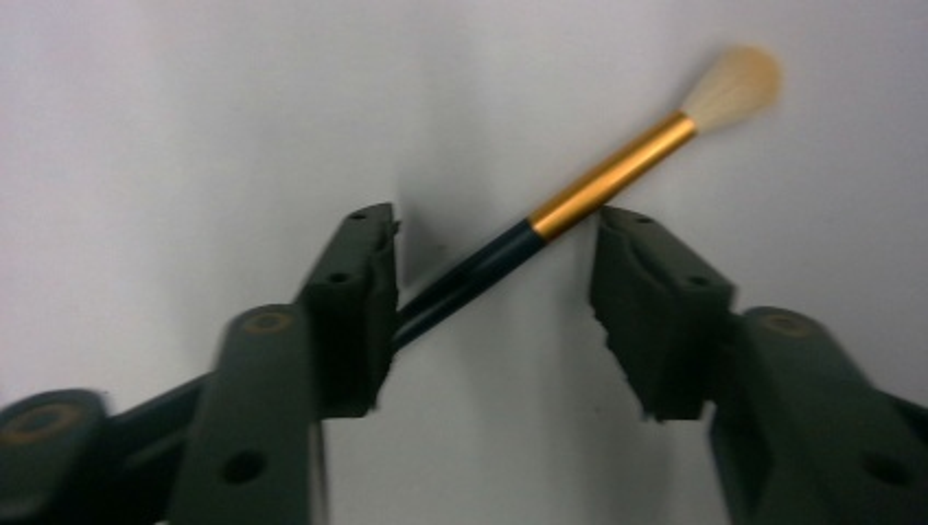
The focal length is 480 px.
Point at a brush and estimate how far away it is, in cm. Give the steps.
Location: (736, 90)
Endpoints: (420, 293), (775, 60)
Size in pixels = sqrt((775 - 420)**2 + (293 - 60)**2) = 425 px
Actual size ~ 8.5 cm
Distance from the camera = focal length * actual size / size in pixels = 480 * 8.5 / 425 = 9.6 cm
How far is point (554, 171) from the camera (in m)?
0.099
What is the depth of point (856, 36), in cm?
8.8
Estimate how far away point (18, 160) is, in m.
0.108
